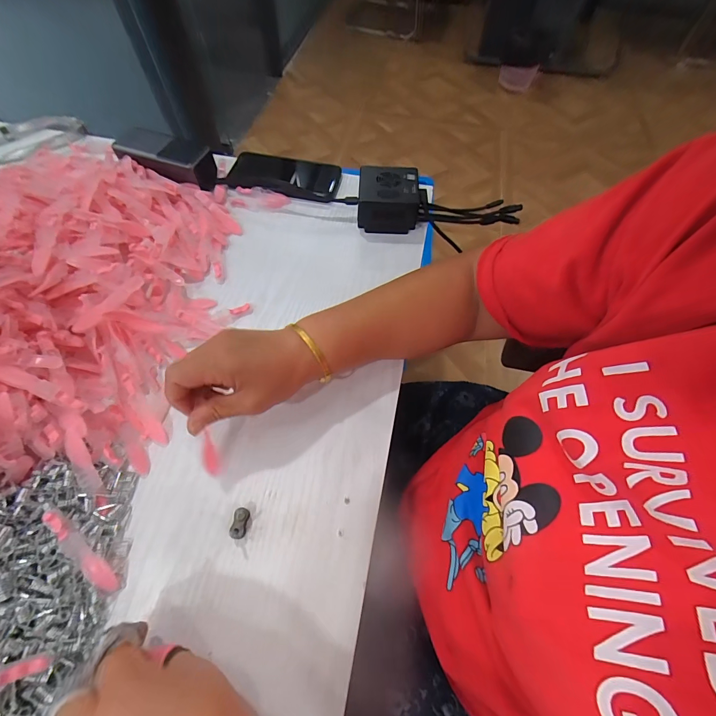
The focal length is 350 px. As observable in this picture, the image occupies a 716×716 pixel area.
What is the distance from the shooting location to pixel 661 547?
7.59 inches

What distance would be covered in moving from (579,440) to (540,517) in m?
0.061

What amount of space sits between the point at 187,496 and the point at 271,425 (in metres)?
0.094

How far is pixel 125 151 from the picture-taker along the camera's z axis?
0.482m

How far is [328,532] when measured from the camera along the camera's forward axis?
0.992 feet

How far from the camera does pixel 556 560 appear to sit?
0.226 metres

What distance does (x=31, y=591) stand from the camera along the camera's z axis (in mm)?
259

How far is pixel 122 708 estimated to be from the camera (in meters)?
0.186

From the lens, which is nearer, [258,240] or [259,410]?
[259,410]

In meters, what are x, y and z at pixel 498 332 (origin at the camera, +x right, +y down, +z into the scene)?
(0.149, -0.027, 0.373)

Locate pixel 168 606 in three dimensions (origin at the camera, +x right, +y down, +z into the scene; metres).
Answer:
(-0.149, 0.195, 0.277)

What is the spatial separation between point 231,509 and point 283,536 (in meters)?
0.052

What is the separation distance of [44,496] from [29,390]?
0.296ft

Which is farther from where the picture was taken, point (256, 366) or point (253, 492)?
point (253, 492)

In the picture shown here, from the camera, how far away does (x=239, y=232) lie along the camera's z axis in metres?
0.477

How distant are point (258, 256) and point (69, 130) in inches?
17.63

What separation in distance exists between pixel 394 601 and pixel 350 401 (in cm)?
23.8

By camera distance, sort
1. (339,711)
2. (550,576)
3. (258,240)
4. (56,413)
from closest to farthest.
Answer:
(550,576) < (339,711) < (56,413) < (258,240)

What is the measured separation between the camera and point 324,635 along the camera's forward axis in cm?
27.0

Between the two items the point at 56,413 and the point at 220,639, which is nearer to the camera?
the point at 220,639

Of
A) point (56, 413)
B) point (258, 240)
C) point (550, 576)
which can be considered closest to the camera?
point (550, 576)

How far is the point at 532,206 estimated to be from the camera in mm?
1648

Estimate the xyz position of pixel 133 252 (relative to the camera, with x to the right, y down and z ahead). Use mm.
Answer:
(-264, -125, 415)
